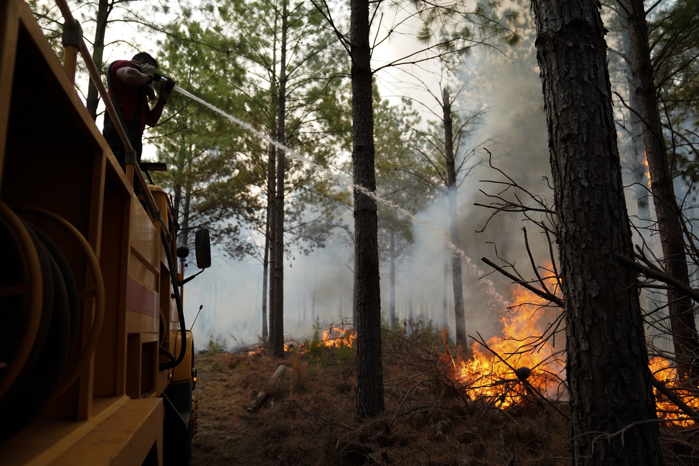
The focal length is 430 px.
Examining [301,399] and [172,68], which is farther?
[172,68]

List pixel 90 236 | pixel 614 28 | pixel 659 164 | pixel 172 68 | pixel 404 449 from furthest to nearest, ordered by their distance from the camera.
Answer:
pixel 614 28, pixel 172 68, pixel 659 164, pixel 404 449, pixel 90 236

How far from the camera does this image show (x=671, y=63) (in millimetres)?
8203

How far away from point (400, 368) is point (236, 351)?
856 centimetres

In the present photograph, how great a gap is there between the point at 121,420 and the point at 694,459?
13.2 feet

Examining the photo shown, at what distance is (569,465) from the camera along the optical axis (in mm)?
3818

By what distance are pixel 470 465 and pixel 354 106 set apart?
14.7 ft

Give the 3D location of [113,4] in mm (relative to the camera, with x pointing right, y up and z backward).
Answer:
(-3637, 3532, -6711)

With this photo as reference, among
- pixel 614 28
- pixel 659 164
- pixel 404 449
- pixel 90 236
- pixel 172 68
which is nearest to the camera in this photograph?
pixel 90 236

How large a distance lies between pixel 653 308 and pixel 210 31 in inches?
589

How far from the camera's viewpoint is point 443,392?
18.5 feet

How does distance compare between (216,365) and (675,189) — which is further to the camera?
(675,189)

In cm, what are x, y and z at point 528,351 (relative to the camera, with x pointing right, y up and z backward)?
(170, -113, -415)

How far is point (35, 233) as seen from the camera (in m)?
1.44

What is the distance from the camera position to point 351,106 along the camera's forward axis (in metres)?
13.9

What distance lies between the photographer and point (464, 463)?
12.6ft

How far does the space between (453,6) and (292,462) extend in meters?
6.77

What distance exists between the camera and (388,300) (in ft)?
169

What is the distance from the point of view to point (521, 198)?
814 inches

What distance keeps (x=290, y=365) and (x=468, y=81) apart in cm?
853

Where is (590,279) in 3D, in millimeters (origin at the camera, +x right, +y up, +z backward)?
(1382, -267, -2492)

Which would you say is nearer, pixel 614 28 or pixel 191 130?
pixel 191 130

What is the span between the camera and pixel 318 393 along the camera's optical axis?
7.17 metres
